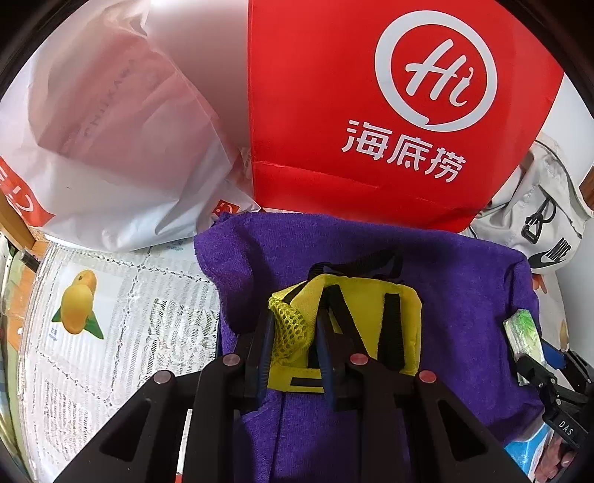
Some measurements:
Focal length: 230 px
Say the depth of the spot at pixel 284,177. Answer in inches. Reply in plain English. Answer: The distance between the lens and the spot at pixel 284,177 is 6.8 in.
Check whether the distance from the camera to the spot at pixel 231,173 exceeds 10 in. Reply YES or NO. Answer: NO
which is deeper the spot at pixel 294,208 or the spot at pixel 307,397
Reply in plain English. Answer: Of the spot at pixel 294,208 and the spot at pixel 307,397, the one farther from the camera is the spot at pixel 294,208.
